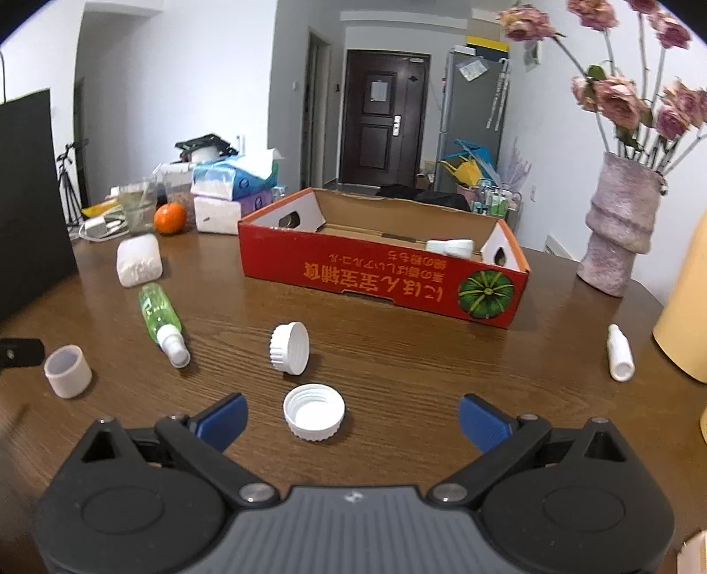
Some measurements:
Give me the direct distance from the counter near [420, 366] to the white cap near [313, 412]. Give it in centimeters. 11.0
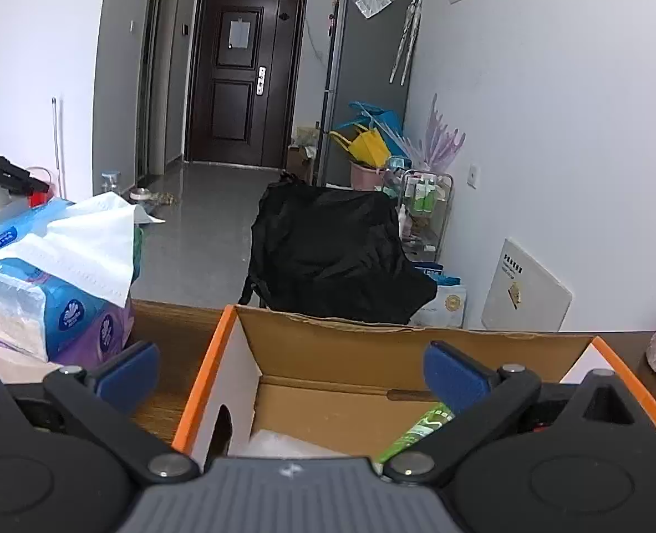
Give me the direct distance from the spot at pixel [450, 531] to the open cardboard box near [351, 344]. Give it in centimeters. 27.3
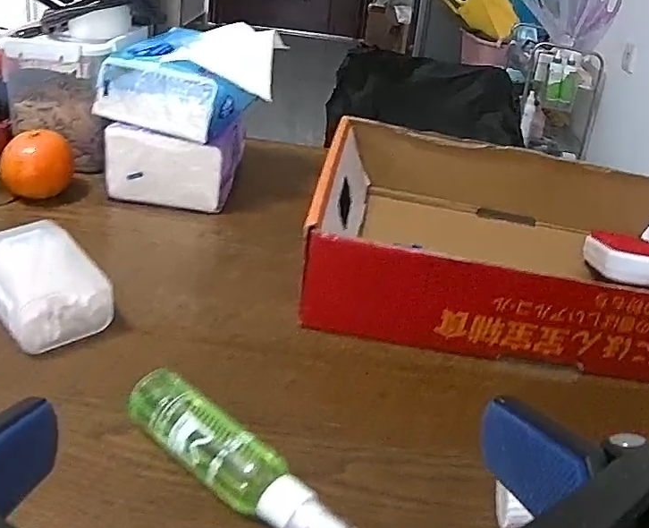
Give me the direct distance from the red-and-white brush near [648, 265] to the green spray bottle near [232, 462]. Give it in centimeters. 32.3
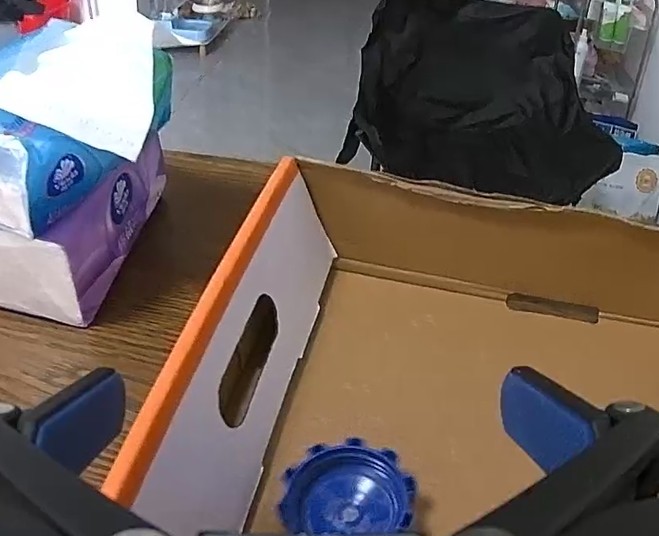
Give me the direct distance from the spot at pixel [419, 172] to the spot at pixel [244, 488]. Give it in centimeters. 100.8
